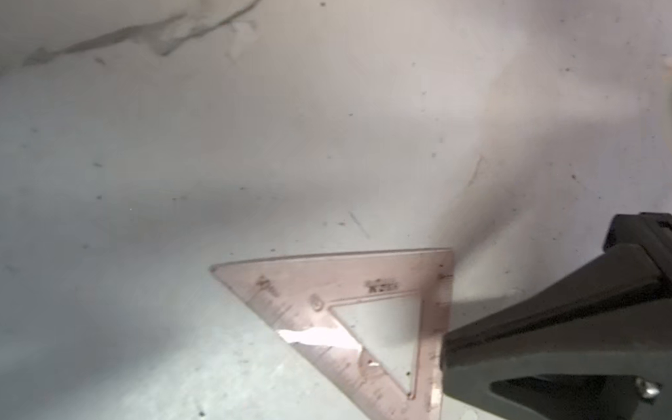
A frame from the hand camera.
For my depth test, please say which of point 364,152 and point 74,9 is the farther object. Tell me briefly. It would be point 364,152.
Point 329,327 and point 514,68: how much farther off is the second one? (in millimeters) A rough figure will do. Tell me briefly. 23 millimetres farther.
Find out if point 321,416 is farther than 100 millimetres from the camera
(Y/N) Y.
